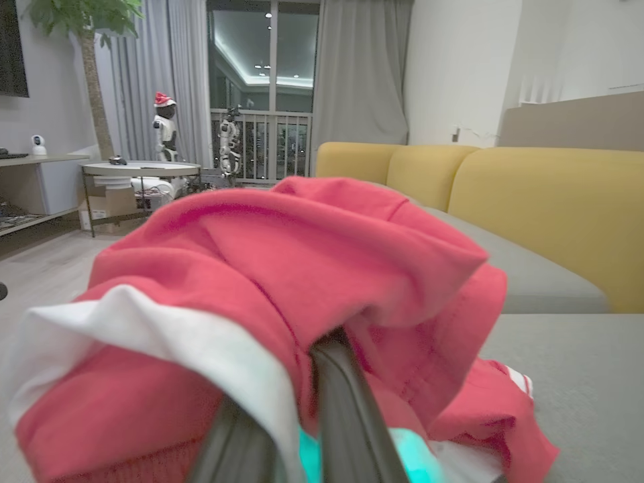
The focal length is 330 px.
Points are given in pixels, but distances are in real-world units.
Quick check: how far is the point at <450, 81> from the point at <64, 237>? 299 cm
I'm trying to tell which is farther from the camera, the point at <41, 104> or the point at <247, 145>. the point at <247, 145>
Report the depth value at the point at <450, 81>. 265 cm
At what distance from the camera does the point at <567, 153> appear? 118 cm
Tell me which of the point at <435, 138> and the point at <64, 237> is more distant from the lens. the point at <435, 138>
